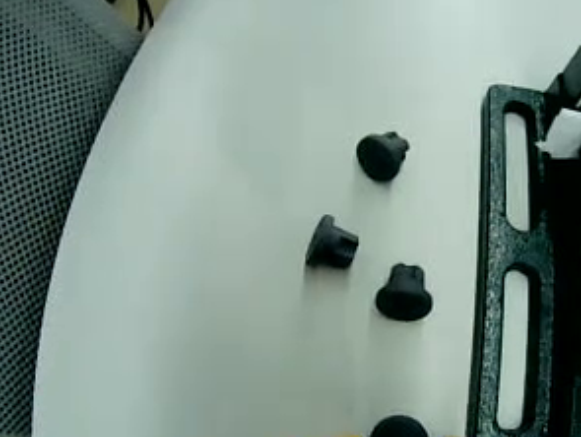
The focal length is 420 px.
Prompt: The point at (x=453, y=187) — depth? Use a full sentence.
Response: The z-distance from the camera to the point at (x=453, y=187) is 14.8 centimetres.

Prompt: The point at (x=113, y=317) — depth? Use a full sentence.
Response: The z-distance from the camera to the point at (x=113, y=317) is 15.4 centimetres.

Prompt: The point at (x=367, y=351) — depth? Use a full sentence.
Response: The z-distance from the camera to the point at (x=367, y=351) is 13.2 centimetres.

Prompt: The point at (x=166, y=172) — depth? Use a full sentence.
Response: The z-distance from the camera to the point at (x=166, y=172) is 17.4 centimetres.

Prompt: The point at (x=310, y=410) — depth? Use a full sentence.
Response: The z-distance from the camera to the point at (x=310, y=410) is 12.9 centimetres.

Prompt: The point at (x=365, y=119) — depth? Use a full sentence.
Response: The z-distance from the camera to the point at (x=365, y=119) is 16.6 centimetres.

